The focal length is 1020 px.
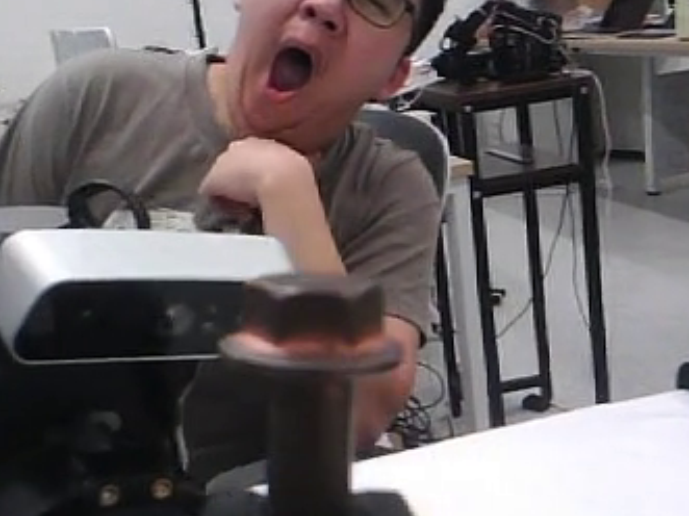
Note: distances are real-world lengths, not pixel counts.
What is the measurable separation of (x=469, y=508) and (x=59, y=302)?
50.9cm

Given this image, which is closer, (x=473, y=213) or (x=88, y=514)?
(x=88, y=514)

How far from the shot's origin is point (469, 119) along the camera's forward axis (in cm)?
215.2

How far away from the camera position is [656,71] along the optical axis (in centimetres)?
475.6

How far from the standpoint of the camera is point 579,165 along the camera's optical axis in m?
2.192

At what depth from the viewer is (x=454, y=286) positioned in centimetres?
214.2

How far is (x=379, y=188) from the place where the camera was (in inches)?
38.19

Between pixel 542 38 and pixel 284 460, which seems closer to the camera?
pixel 284 460

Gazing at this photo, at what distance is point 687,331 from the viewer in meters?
3.056

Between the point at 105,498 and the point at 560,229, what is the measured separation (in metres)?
2.999

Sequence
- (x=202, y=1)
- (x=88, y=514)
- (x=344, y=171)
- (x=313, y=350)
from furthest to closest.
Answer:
(x=202, y=1)
(x=344, y=171)
(x=88, y=514)
(x=313, y=350)

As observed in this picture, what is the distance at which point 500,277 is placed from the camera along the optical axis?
321.9 centimetres

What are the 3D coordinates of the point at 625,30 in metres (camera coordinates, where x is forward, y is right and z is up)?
(4.733, 1.278, 1.037)

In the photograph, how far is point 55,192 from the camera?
0.921 m

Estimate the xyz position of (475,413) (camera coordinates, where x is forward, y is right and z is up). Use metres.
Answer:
(2.199, 0.283, -0.335)

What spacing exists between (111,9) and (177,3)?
0.909ft

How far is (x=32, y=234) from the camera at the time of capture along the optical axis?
9.00 inches

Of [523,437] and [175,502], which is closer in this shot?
[175,502]

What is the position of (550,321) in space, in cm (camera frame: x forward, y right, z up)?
(310.5, 62.4, -19.3)

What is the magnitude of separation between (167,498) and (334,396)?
5.22 inches

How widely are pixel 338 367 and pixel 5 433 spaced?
0.161m

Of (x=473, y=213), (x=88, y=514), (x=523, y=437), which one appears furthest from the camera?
(x=473, y=213)
